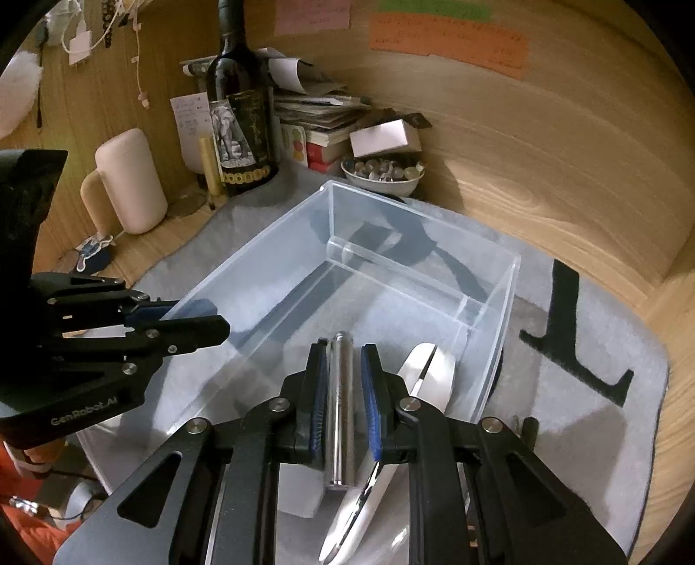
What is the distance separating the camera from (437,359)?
14.4 cm

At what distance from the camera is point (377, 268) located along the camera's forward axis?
0.240 m

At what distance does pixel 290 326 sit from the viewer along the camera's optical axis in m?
0.207

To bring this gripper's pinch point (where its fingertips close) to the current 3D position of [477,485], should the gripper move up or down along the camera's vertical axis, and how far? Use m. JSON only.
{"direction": "down", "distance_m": 0.018}

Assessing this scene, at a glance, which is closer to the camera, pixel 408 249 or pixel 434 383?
pixel 434 383

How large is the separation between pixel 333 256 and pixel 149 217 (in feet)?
0.930

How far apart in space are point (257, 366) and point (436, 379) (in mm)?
123

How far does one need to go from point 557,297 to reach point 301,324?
0.871 ft

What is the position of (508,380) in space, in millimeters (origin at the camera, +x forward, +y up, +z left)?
(172, -72, -131)

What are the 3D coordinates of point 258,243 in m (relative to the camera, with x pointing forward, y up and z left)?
(0.165, 0.029, 0.053)

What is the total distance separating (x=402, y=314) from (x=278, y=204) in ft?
0.664

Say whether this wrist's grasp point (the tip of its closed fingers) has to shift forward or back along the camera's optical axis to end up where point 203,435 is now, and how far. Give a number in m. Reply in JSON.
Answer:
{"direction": "back", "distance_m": 0.068}

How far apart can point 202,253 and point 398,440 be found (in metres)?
0.274

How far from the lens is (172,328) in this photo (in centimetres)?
11.5

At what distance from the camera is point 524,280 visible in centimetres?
23.7

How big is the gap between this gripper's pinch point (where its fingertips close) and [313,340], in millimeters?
73

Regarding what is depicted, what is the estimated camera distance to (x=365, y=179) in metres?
0.291

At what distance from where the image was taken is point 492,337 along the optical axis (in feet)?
0.433

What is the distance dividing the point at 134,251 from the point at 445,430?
0.398 meters

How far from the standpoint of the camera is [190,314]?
13.6cm

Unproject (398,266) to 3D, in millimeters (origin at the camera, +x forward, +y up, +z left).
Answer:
(230, 19, -50)

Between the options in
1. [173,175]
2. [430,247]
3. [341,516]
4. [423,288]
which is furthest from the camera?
[173,175]

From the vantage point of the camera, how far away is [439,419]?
0.071 meters

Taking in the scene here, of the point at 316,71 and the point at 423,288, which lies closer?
the point at 423,288

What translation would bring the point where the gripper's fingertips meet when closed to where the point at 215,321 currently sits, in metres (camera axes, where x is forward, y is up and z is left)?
(0.007, 0.018, 0.070)

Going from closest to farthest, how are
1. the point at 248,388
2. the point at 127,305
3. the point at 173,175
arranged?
the point at 127,305 → the point at 248,388 → the point at 173,175

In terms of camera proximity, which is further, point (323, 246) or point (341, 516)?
point (323, 246)
